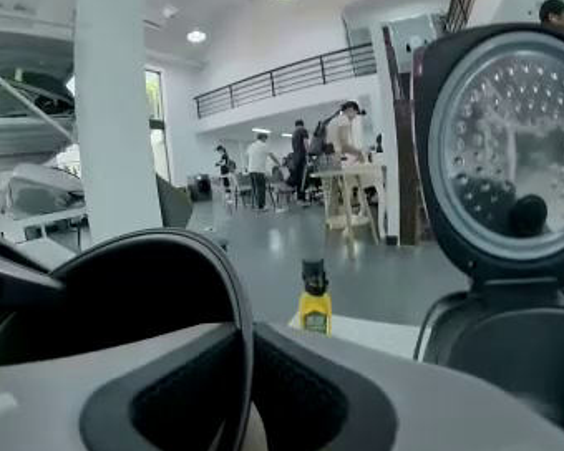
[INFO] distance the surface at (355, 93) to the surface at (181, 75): 4.63 m
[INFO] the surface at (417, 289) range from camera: 1.57 m
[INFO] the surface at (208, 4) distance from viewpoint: 4.48 m
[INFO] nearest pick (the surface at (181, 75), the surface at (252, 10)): the surface at (252, 10)
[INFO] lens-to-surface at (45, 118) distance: 0.68 m
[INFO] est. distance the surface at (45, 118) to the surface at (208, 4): 6.23 m
